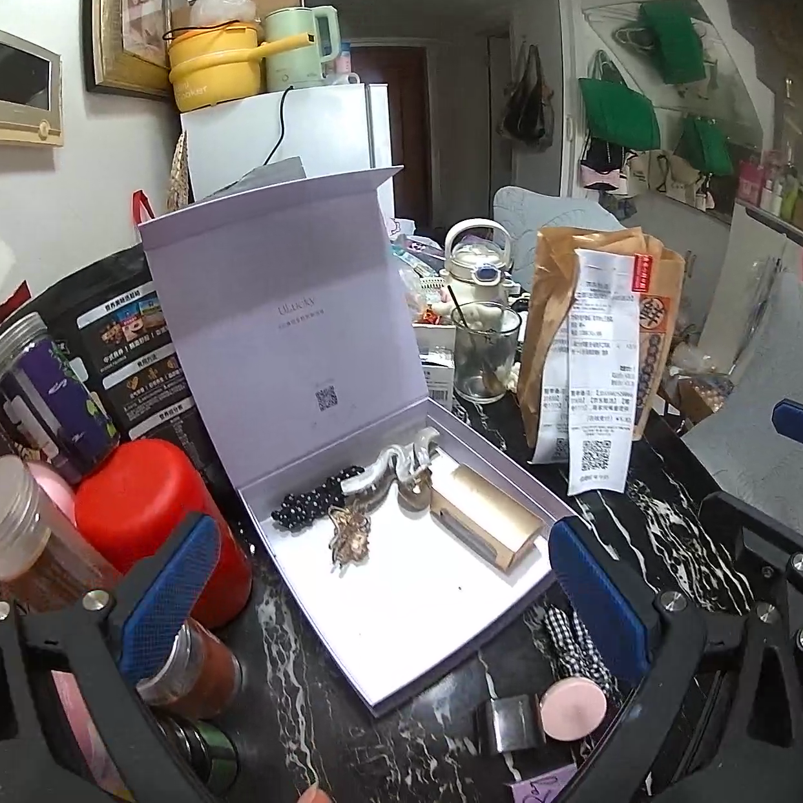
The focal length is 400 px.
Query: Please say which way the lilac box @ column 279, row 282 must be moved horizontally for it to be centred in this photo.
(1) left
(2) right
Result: (2)
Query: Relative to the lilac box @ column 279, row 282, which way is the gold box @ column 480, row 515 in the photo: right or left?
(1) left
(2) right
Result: (2)
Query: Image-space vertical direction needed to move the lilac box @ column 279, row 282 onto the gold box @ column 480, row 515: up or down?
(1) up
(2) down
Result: (2)
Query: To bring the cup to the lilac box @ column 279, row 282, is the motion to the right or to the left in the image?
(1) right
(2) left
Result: (2)
